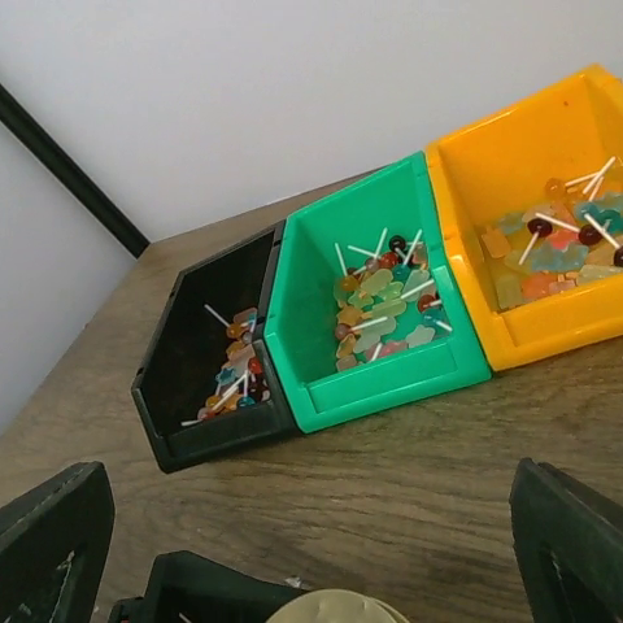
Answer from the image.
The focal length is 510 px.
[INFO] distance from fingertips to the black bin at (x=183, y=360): 34.2 cm
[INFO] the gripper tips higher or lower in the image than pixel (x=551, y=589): higher
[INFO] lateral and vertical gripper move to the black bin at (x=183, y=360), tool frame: 10.3 cm left, then 14.4 cm down
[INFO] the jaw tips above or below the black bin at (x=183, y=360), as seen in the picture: below
